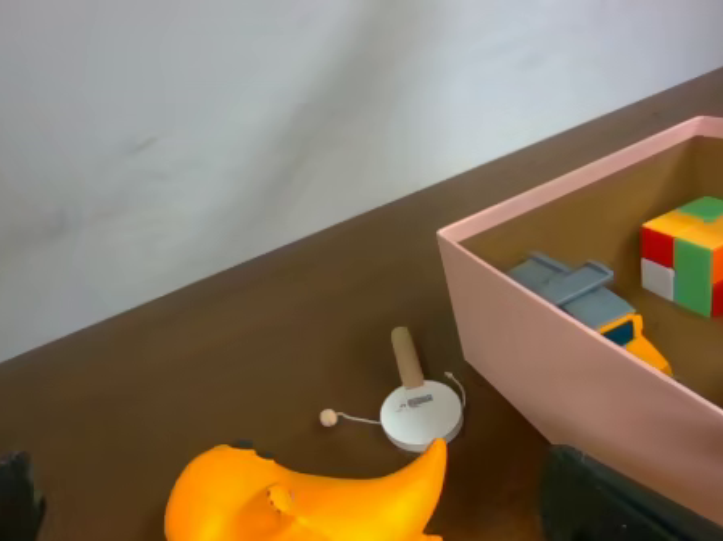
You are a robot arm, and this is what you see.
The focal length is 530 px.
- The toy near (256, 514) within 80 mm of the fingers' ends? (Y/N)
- N.
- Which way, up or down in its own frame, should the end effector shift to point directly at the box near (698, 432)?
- The gripper should go down.
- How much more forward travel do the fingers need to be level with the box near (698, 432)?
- 66 mm.
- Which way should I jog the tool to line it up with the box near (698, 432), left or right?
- I'd say right.
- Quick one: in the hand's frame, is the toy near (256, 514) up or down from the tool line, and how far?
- Shift 123 mm down.
